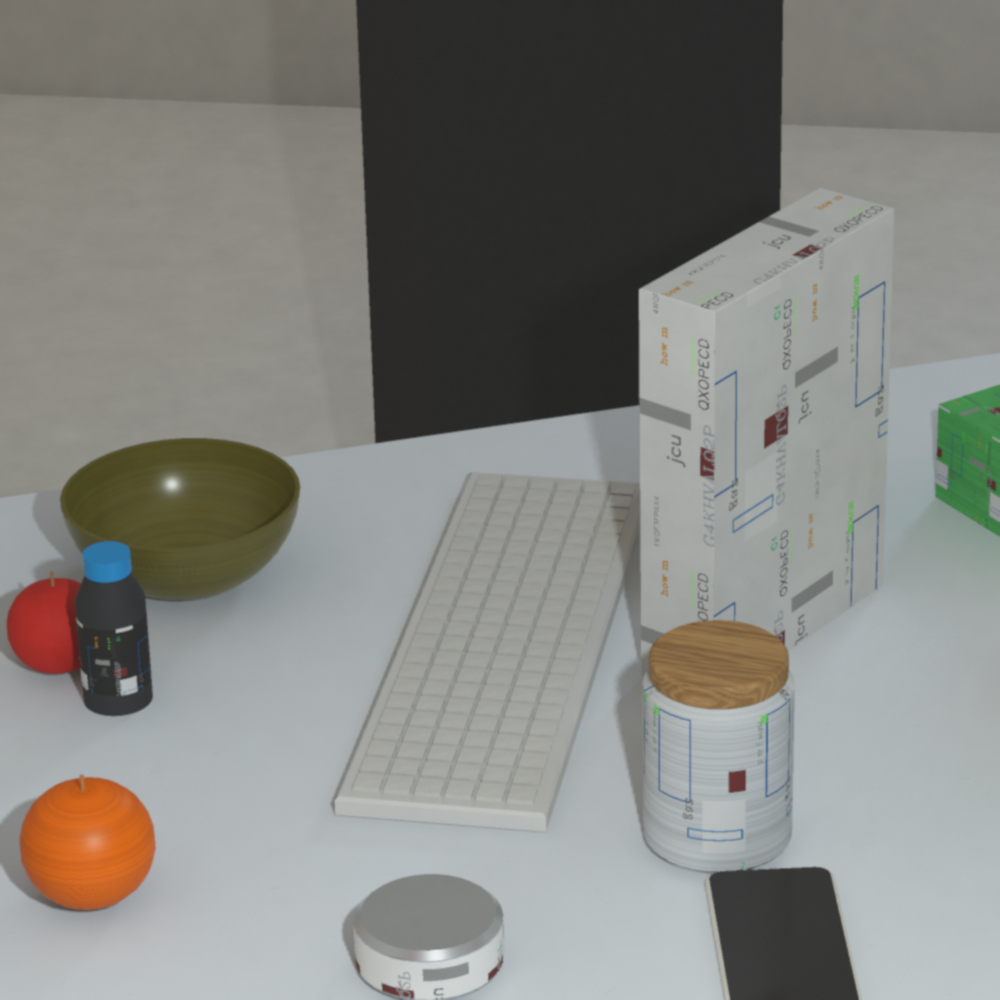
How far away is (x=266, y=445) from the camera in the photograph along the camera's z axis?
4476 millimetres

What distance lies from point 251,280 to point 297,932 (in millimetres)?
2804

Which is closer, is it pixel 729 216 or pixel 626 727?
pixel 626 727

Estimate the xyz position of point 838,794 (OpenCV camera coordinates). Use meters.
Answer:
(0.207, 0.180, 2.273)

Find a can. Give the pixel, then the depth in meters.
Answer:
[429, 937], 2.086 meters

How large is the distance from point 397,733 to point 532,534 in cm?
27.0

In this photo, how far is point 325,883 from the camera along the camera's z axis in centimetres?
219.9

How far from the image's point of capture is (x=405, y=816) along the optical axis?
2.25 metres

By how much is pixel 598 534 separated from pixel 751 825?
40.3 centimetres

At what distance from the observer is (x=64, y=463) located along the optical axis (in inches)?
175.04

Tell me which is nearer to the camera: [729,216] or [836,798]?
[836,798]

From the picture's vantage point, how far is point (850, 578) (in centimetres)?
246.3

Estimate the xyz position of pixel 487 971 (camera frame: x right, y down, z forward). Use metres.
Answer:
(-0.007, 0.265, 2.096)

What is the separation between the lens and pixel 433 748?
2298 millimetres

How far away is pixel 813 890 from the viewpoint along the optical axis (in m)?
2.17

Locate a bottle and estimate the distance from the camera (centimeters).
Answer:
(112, 633), 234.5 centimeters

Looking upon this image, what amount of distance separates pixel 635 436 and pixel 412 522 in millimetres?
203

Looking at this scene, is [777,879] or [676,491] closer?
[777,879]

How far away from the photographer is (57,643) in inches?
94.02
